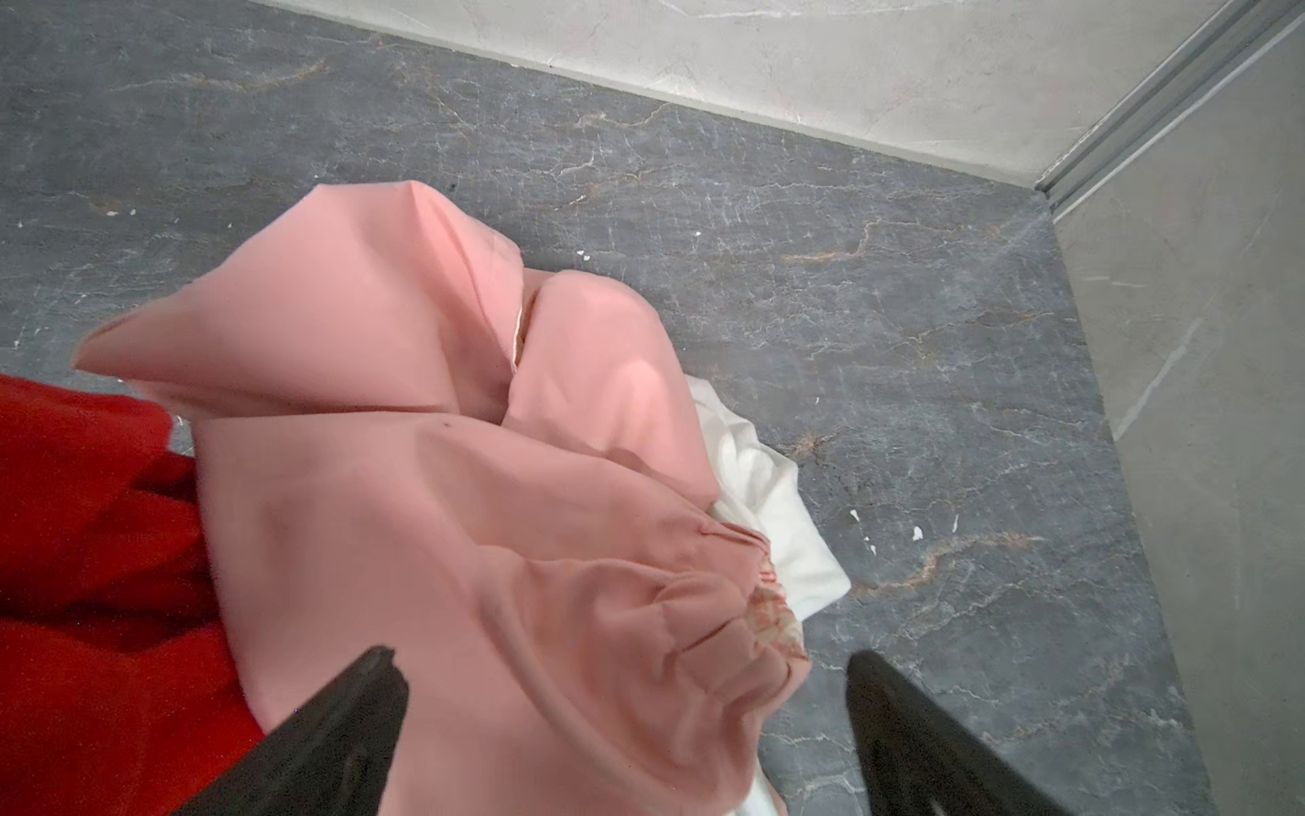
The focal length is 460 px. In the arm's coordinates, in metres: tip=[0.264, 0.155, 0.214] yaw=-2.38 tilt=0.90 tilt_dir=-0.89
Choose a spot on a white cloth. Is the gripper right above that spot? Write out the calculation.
White cloth: at (768, 494)
Going straight down, the gripper lands at: (584, 645)
Offset right in the image ≈ 0.102 m
Offset up in the image ≈ 0.074 m
Image right, in the arm's axes = (cos(yaw), sin(yaw)) = (cos(-2.38), sin(-2.38)) = (-0.724, -0.690)
Image up, in the arm's axes = (-sin(yaw), cos(yaw)) = (0.690, -0.724)
Move = offset right * image right + offset up * image up = 0.102 * (-0.724, -0.690) + 0.074 * (0.690, -0.724) = (-0.023, -0.124) m
Goal = tip + move = (0.264, 0.155) + (-0.023, -0.124) = (0.241, 0.031) m
Length of the move = sqrt((-0.023)^2 + (-0.124)^2) = 0.126 m
Lined up (within 0.02 m)? 0.126 >= 0.02, so no
